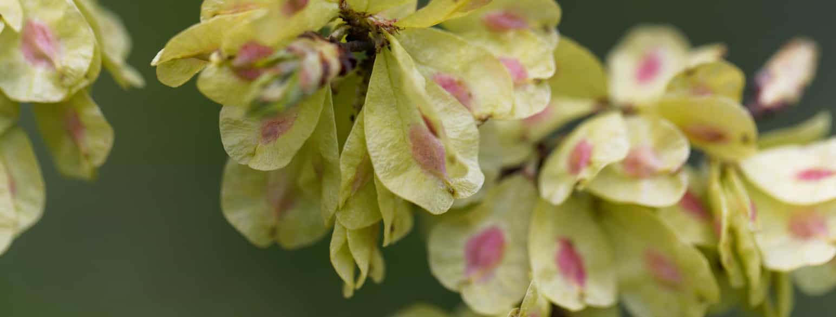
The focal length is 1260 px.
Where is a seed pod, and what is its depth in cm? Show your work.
Pixel: (419, 135)
Endpoints: (380, 55), (450, 205)
Size in the image = √((450 - 380)² + (205 - 55)²) = 166 px
Physical size ≈ 1.6 cm
Distance = focal length · physical size / size in the image = 1260 · 1.6 / 166 = 12.1 cm
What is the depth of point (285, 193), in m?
0.137
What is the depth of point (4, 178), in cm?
13.3
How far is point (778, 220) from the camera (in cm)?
14.7
